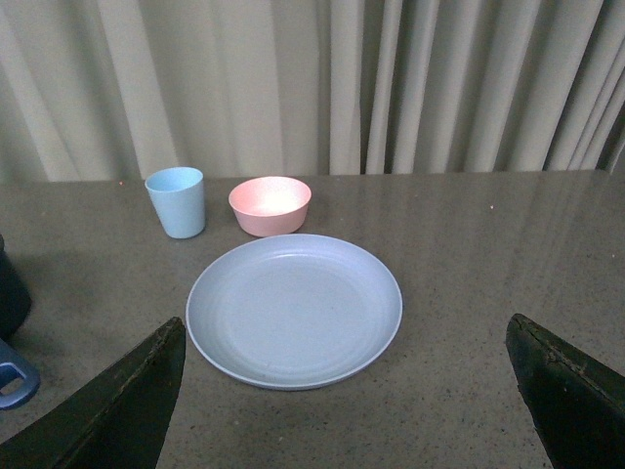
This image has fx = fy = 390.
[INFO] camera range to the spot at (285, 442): 30.8 centimeters
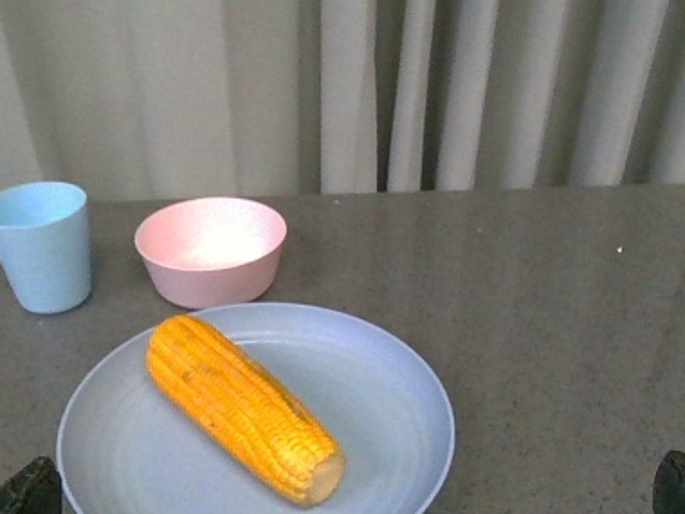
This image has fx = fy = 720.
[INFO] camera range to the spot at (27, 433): 42.8 centimeters
